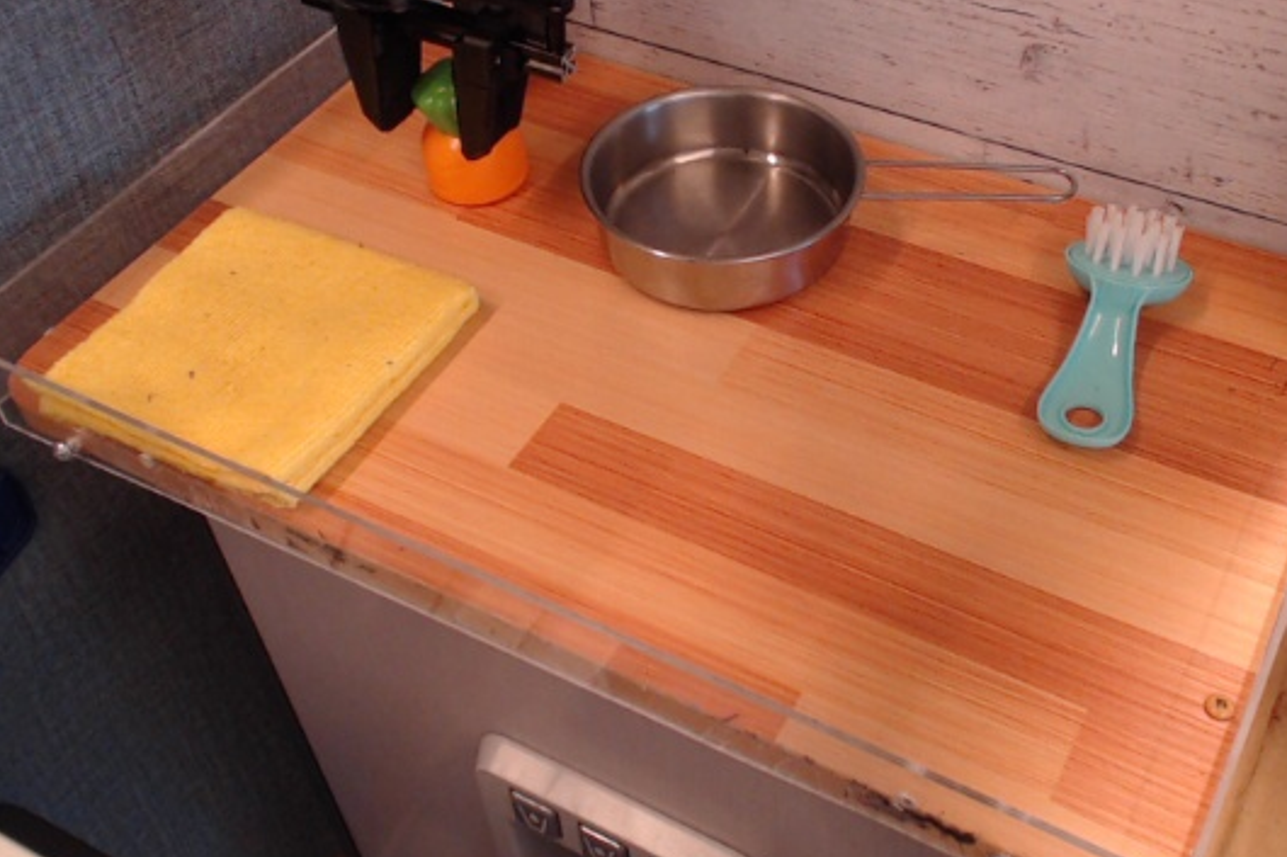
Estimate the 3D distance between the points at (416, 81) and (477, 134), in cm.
4.6
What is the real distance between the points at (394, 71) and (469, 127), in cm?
3.8
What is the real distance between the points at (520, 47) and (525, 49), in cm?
0.2
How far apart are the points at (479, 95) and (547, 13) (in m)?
0.041
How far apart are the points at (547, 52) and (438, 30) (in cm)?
4.0
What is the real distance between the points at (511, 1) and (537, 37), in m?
0.021
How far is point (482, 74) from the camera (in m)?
0.482
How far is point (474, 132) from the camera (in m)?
0.502
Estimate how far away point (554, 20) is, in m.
0.471
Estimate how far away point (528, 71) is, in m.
0.486
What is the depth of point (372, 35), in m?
0.493
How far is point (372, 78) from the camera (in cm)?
50.4
